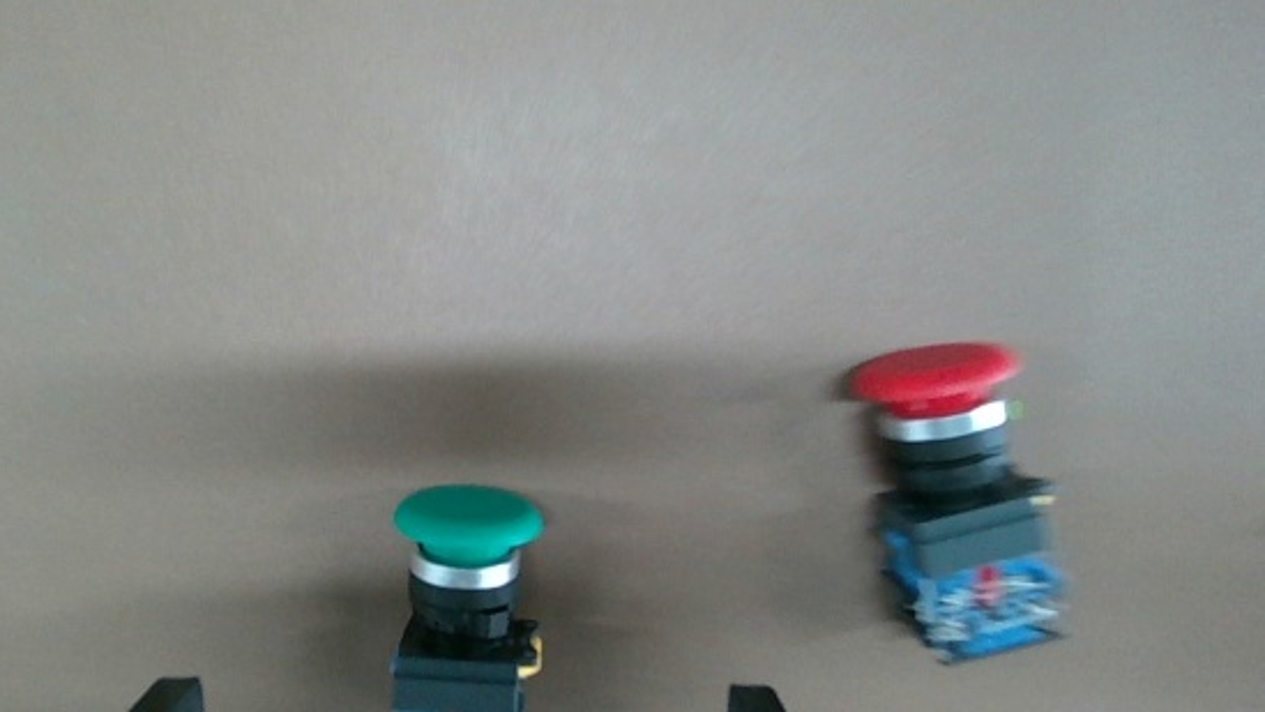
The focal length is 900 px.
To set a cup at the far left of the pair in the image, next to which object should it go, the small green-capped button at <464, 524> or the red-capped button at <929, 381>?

the small green-capped button

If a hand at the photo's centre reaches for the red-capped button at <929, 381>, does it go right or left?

right

